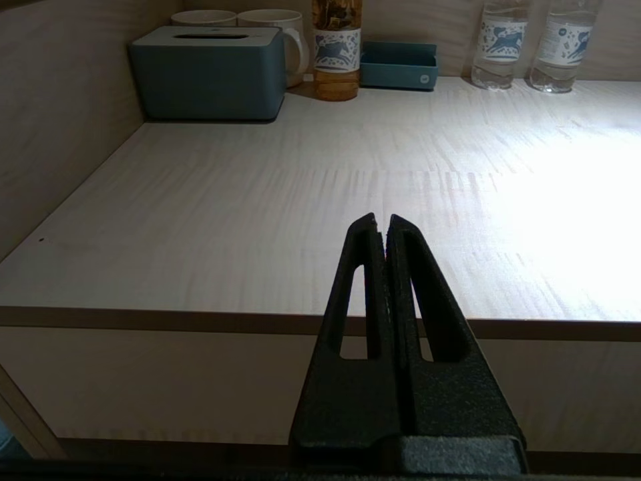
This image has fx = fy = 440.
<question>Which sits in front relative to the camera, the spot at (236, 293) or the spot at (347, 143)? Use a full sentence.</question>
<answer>Between the spot at (236, 293) and the spot at (347, 143), the one more in the foreground is the spot at (236, 293).</answer>
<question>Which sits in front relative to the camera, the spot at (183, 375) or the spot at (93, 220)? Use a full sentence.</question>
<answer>Between the spot at (183, 375) and the spot at (93, 220), the one more in the foreground is the spot at (183, 375).</answer>
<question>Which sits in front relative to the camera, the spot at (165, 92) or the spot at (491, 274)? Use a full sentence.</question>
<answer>Between the spot at (165, 92) and the spot at (491, 274), the one more in the foreground is the spot at (491, 274).</answer>
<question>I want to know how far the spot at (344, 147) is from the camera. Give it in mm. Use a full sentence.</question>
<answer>The z-distance from the camera to the spot at (344, 147) is 490 millimeters.</answer>
